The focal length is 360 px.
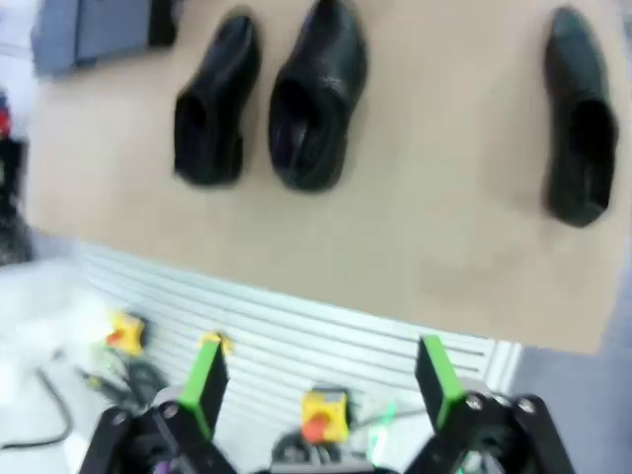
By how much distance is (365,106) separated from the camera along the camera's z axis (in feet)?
1.372

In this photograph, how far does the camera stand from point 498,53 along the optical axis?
354 millimetres

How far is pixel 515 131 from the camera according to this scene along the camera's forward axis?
36.0cm

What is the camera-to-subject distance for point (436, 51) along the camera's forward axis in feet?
1.247

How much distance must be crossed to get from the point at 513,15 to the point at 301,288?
45.9cm

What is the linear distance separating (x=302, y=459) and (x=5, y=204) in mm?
2882

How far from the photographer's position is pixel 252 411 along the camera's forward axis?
2.277 feet

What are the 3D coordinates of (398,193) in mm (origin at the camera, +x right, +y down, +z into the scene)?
(98, -60, 417)

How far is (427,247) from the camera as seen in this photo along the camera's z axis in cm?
41.2

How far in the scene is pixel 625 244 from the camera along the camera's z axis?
0.323m

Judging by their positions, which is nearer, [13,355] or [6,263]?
[13,355]

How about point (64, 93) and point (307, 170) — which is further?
point (64, 93)

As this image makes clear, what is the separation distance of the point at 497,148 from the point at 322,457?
0.618 meters

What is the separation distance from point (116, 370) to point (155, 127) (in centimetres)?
61.2

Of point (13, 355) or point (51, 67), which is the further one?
point (51, 67)

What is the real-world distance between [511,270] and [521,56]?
26.1cm

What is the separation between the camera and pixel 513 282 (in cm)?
38.0

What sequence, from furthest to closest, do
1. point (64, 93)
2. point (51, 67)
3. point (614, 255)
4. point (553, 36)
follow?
point (64, 93) → point (51, 67) → point (614, 255) → point (553, 36)

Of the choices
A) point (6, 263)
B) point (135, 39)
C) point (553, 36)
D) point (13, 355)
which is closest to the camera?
point (553, 36)

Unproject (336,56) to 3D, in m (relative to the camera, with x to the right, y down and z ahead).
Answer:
(0.023, -0.209, 0.366)

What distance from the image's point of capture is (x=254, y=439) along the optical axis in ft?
2.311

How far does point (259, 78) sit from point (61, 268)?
1.950m

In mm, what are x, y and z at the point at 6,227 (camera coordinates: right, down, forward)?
(-2411, -124, 2049)
